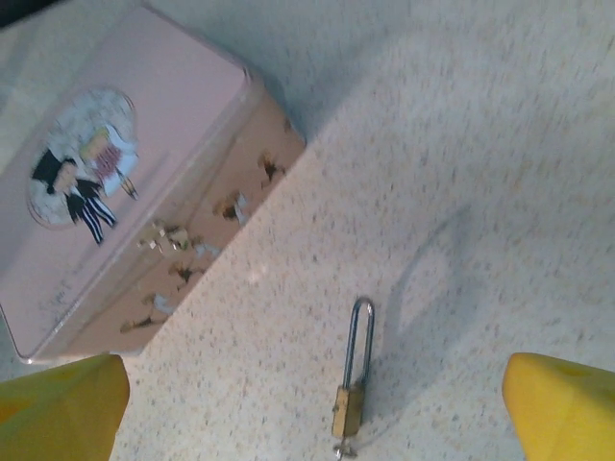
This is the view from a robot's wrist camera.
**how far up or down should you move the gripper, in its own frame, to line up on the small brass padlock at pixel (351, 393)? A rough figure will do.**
down 4 inches

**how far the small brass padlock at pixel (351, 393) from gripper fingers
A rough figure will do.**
roughly 5 inches

